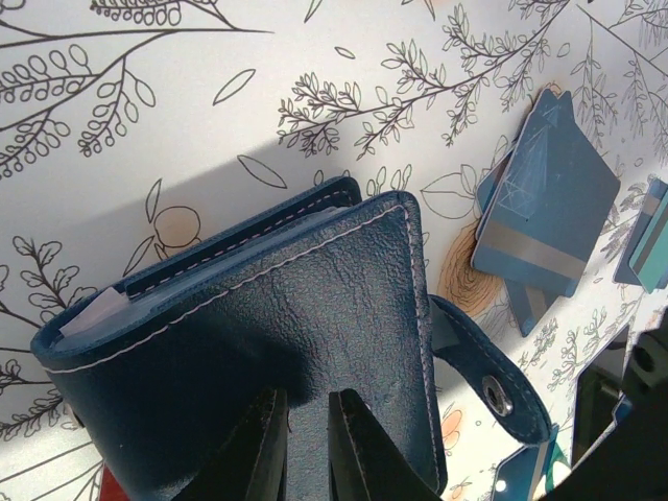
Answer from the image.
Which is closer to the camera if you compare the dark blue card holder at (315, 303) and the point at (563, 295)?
The dark blue card holder at (315, 303)
